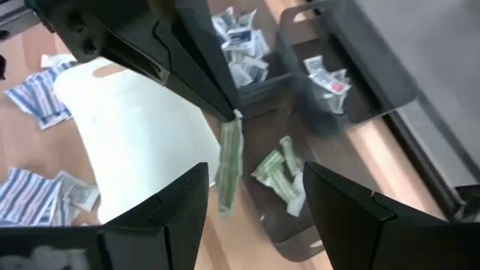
- What is the depth value of the white packet near (x=253, y=66), in cm? Just the number.
= 37.5
- Sighting down the gripper, is the white packet near (x=253, y=66) within 1cm of that line? True or false?
= False
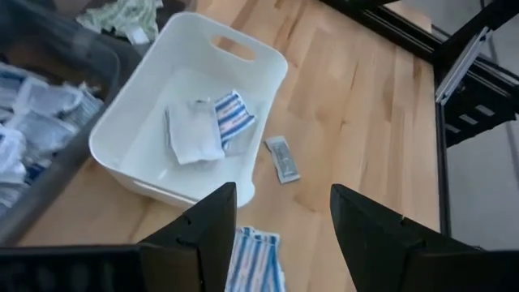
- What is the depth value of the blue-striped packet near (x=235, y=118), in cm? Just the number.
= 32.3
- Sighting down the gripper, is the small packet near (x=289, y=175) within 4.9cm of that line? True or false?
= False
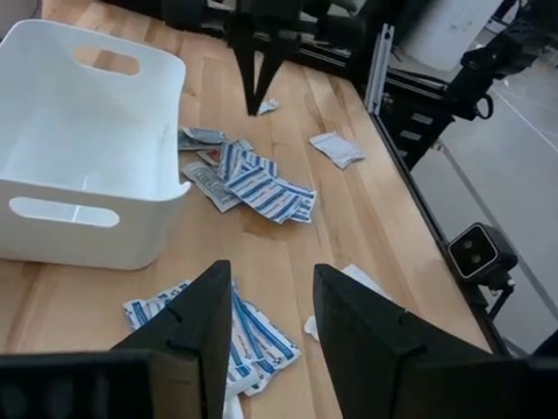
- What is the depth value of the small white packet near (x=344, y=153), in cm? Just the number.
= 48.4
- Sighting down the gripper, is the blue-striped packet near (x=254, y=185) within 2.5cm of that line? True or false?
= False
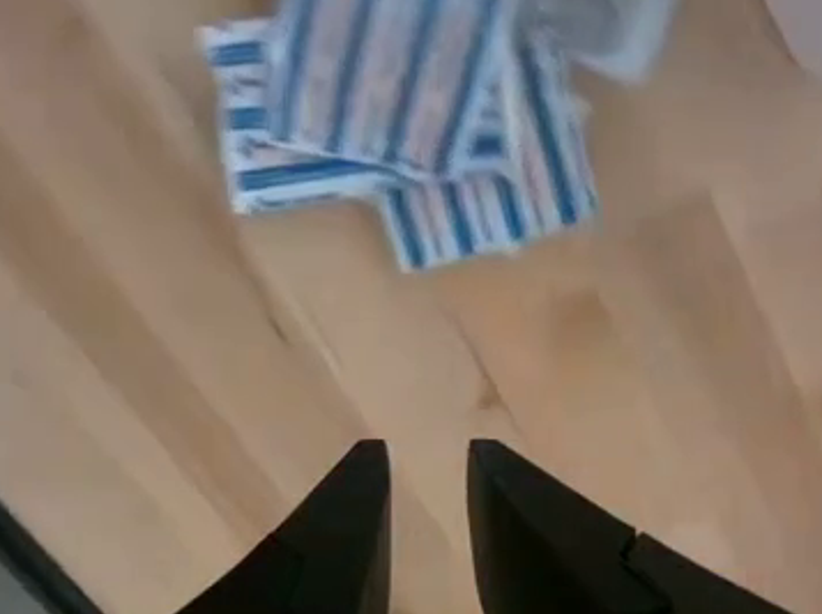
- What is the depth value of the blue-striped packet near (x=390, y=35), in cm? Just the number.
= 20.7
- Sighting down the gripper, is the blue-striped packet near (x=390, y=35) within 5cm of that line? True or false?
= False
